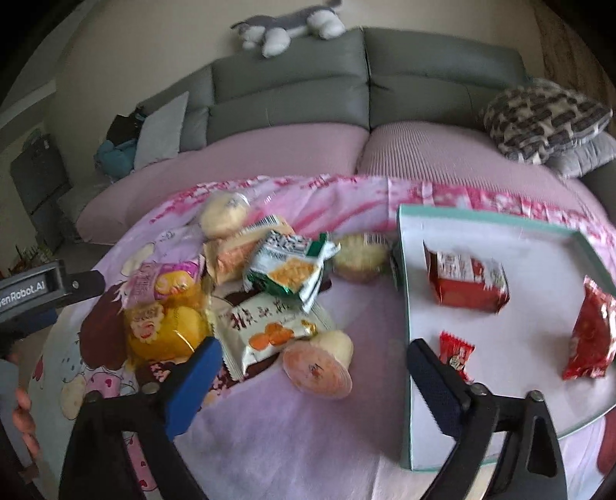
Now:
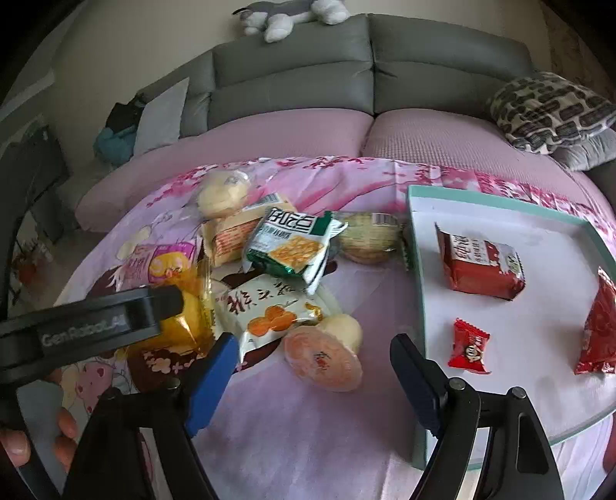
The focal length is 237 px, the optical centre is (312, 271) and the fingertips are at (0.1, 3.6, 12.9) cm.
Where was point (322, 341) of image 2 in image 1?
[316, 355]
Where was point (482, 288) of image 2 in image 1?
[467, 303]
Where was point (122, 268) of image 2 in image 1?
[127, 284]
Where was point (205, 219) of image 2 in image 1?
[207, 239]
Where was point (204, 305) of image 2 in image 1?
[206, 321]
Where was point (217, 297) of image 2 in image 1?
[220, 314]
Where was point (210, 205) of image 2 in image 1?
[212, 226]
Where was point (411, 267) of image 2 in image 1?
[400, 285]
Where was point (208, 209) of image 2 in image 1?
[210, 230]
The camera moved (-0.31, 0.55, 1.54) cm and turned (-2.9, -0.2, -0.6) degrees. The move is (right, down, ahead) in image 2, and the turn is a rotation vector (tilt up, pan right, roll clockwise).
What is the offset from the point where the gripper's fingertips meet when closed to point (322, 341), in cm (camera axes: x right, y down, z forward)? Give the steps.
In image 1: (316, 355)
Lens distortion: small
With the camera's turn undone = (316, 355) rotated by (2.9, 0.2, 0.6) degrees = (316, 342)
Parallax in x = 316 - 322 = -6 px, too small to triangulate
Depth by eye ≈ 11.6 cm
Right of the camera = (x - centre x) · depth / focal length = (322 - 312) · 11.6 / 237 = 0.5 cm
Down from the camera = (y - centre y) · depth / focal length = (341 - 271) · 11.6 / 237 = 3.4 cm
Offset = (right, down, depth) - fingertips = (0.5, 3.4, 11.6) - (0.1, 3.6, 12.9) = (0.4, -0.2, -1.3) cm
Between the fingers? yes
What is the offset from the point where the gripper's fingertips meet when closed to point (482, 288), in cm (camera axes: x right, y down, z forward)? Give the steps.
In image 1: (467, 303)
Lens distortion: too large to triangulate
Depth by eye ≈ 13.9 cm
Right of the camera ≈ 12.4 cm
Down from the camera ≈ 1.2 cm
Offset = (right, down, depth) - fingertips = (12.4, 1.2, 13.9) - (0.1, 3.6, 12.9) = (12.3, -2.4, 1.0) cm
Between the fingers? no
